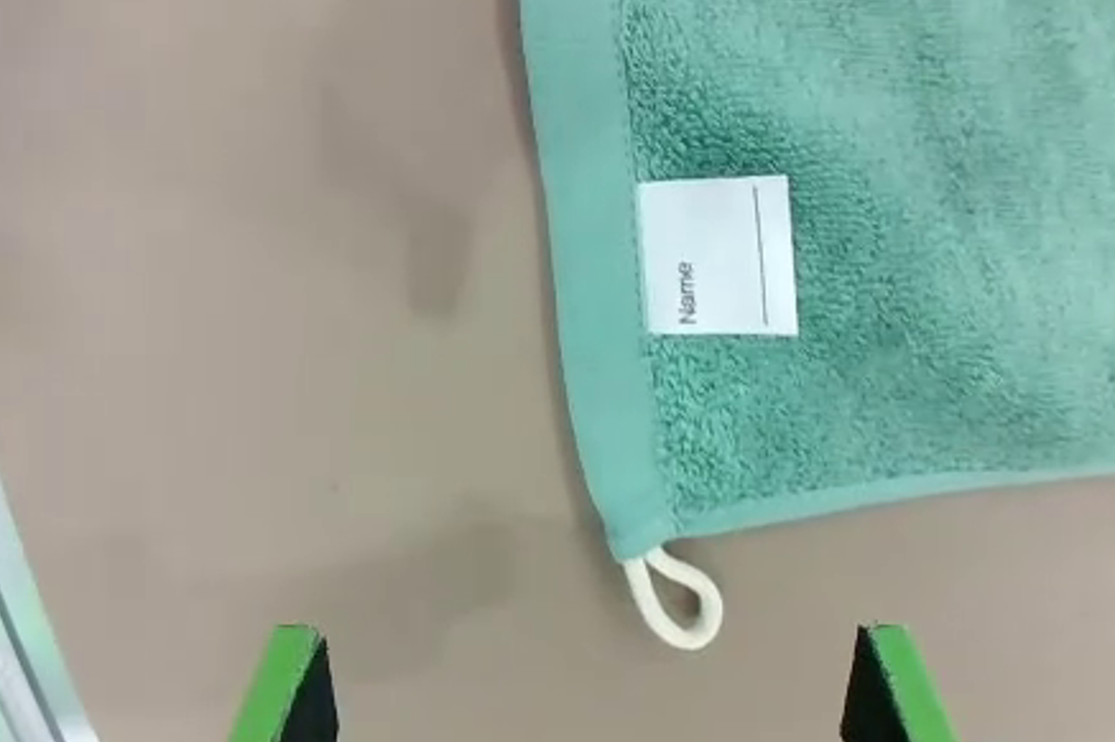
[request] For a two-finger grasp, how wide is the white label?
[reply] About 3.1 centimetres.
